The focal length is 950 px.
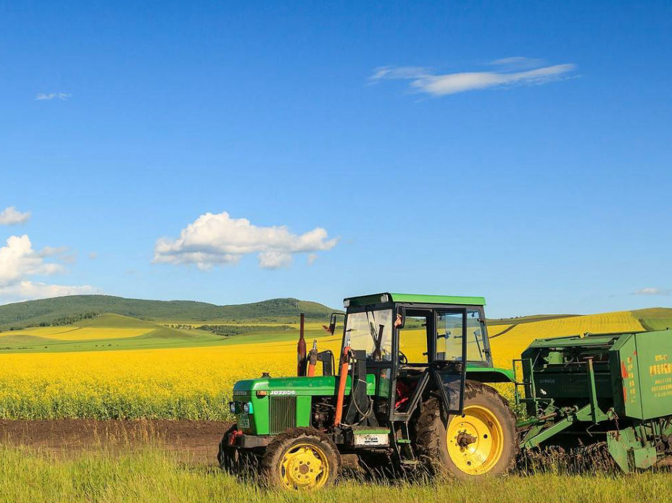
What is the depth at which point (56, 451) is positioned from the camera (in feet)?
52.4

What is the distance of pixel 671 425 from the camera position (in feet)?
43.2

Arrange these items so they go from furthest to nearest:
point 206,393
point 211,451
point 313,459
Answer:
point 206,393
point 211,451
point 313,459

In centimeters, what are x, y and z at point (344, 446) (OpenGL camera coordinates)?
(10, -234, -1136)

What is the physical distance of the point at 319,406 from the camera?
463 inches

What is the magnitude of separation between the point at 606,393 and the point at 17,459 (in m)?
7.90

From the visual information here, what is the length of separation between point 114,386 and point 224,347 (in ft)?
95.0

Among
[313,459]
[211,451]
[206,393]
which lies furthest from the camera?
[206,393]

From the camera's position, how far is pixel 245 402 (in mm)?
11614

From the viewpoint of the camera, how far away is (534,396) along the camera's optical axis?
1358 cm

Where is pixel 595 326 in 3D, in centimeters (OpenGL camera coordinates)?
(1339, -391, -5000)

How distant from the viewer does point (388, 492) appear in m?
9.72

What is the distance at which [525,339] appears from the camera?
143 ft

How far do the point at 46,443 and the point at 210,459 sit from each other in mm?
4752

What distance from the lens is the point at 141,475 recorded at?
11.1 metres

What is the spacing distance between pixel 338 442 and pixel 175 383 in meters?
12.6

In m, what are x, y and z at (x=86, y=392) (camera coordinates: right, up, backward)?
(-6.09, -3.46, -22.75)

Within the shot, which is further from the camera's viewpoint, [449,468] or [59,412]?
[59,412]

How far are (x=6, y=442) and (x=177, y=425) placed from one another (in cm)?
408

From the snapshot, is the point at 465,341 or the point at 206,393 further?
the point at 206,393

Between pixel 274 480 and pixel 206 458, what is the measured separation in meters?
4.98

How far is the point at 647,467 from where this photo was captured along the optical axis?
12.7 m
